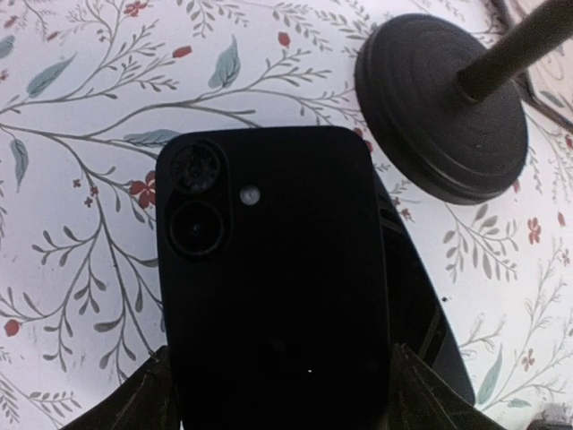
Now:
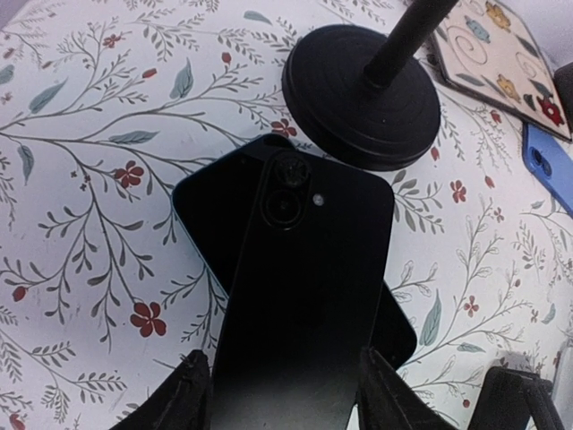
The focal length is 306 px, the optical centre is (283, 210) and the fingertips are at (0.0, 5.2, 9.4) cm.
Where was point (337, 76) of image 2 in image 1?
[426, 80]
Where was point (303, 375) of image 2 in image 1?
out of view
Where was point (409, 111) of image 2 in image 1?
[502, 135]
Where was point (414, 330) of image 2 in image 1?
[473, 388]
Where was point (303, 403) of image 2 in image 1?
out of view
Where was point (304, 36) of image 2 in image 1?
[382, 23]
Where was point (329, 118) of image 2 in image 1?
[415, 135]
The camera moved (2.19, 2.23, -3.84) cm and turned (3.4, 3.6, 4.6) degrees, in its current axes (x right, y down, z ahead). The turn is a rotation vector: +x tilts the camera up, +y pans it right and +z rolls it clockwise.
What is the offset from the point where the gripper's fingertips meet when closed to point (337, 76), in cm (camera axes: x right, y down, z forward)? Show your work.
Same point in image 1: (426, 80)
Lens distortion: too large to triangulate
Estimated depth ≈ 17.1 cm
Right of the camera ≈ 3.2 cm
Down from the camera ≈ -8.1 cm
Offset = (right, down, depth) − fingertips = (3.2, -8.1, 17.1) − (0.0, 5.2, 9.4) = (3.2, -13.3, 7.7) cm
Between the fingers? no
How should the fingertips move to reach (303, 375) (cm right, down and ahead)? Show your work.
Same point in image 1: out of view, so can't triangulate
Estimated depth ≈ 12.6 cm
Right of the camera ≈ 0.9 cm
Down from the camera ≈ 7.6 cm
Offset = (right, down, depth) − fingertips = (0.9, 7.6, 12.6) − (0.0, 5.2, 9.4) = (0.9, 2.4, 3.2) cm
Between the fingers? no
